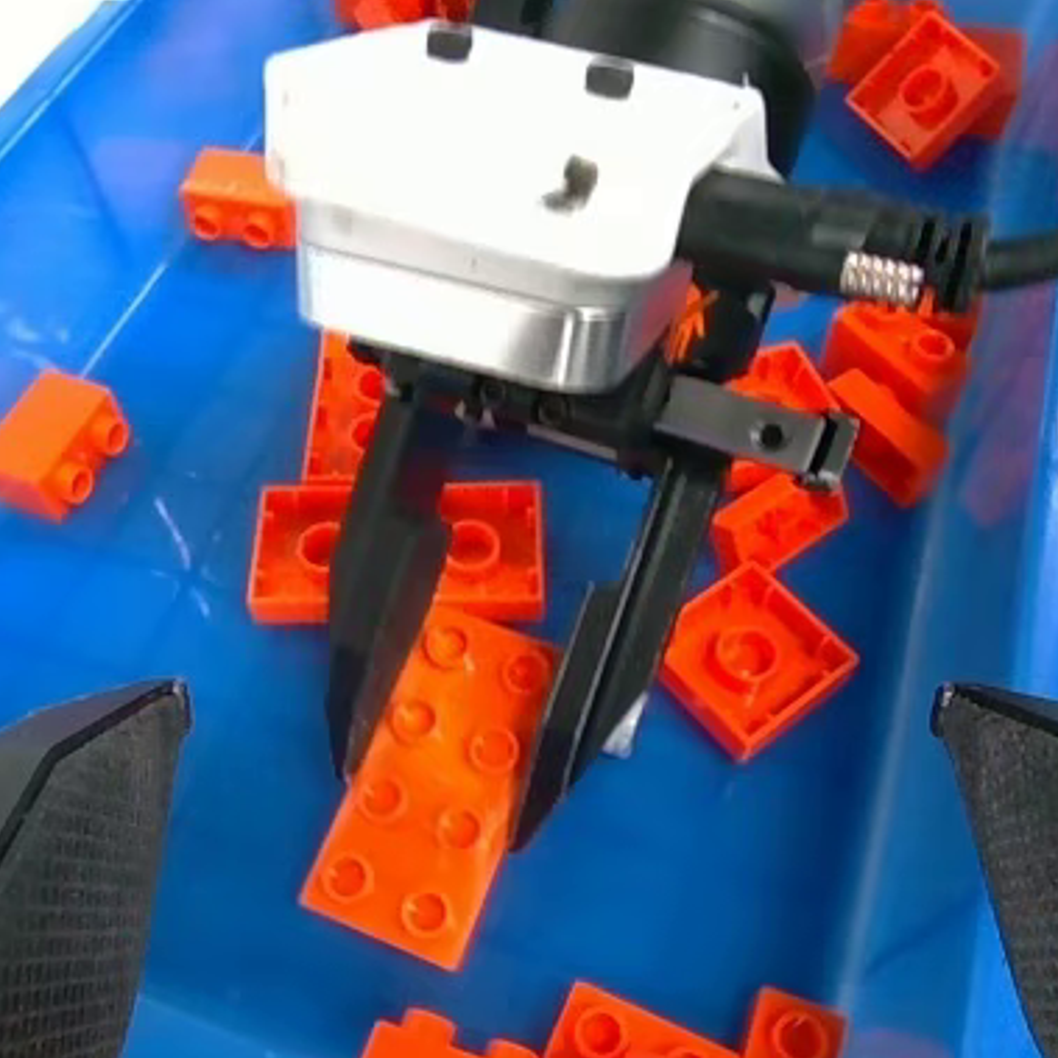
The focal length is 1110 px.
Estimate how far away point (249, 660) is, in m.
0.227
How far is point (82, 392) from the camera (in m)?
0.244
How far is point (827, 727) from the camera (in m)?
0.214
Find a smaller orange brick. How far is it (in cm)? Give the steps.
Position in the image: (51, 445)
Edges: (6, 505), (102, 389)
Size in the image = sqrt((102 - 6)^2 + (505 - 389)^2) = 151 px
Physical size: about 3.3 cm
Depth = focal length * physical size / size in the image = 1110 * 3.3 / 151 = 24.3 cm
